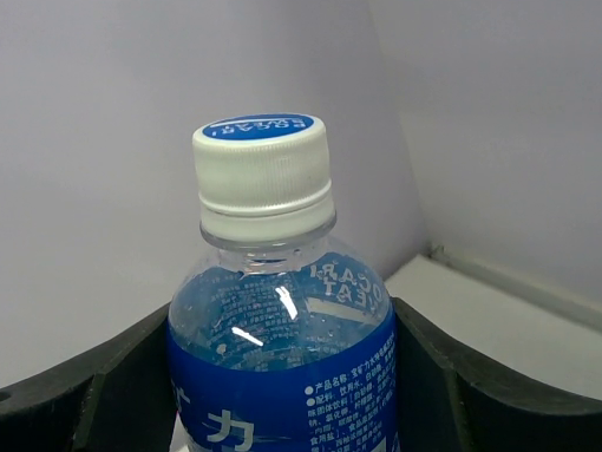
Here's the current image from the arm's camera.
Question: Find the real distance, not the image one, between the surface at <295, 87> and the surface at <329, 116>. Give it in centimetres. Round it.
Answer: 6

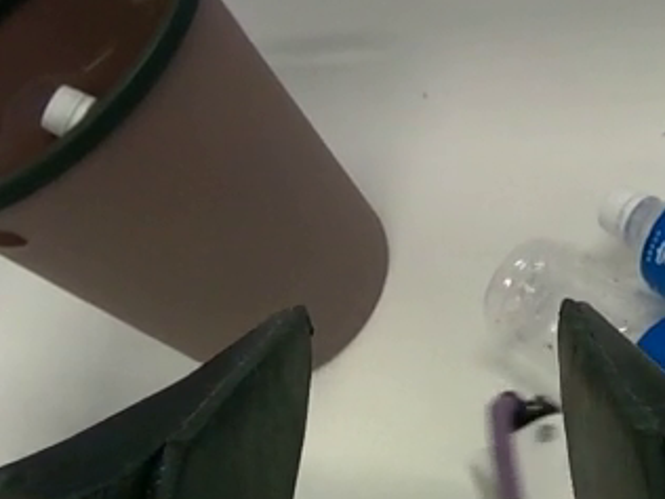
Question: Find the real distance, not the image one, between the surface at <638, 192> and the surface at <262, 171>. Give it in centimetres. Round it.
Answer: 21

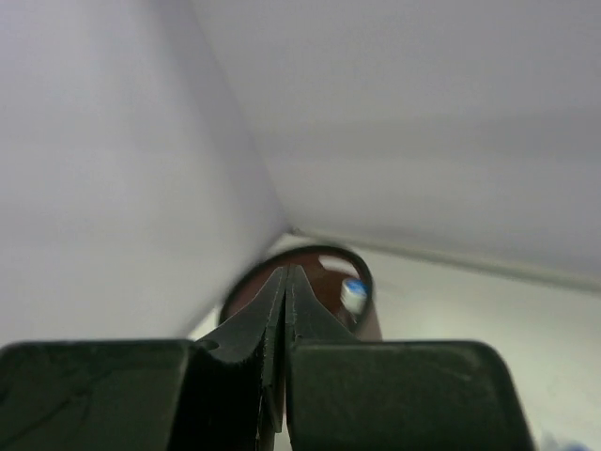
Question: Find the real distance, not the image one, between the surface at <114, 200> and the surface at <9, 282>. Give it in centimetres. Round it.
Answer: 20

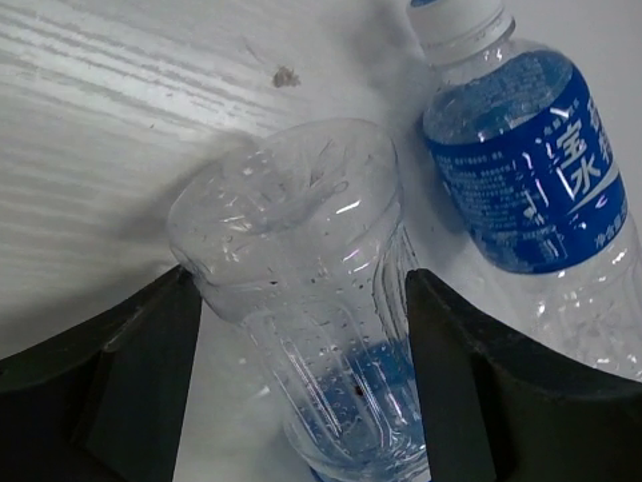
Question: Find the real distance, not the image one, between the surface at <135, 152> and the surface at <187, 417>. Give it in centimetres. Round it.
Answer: 8

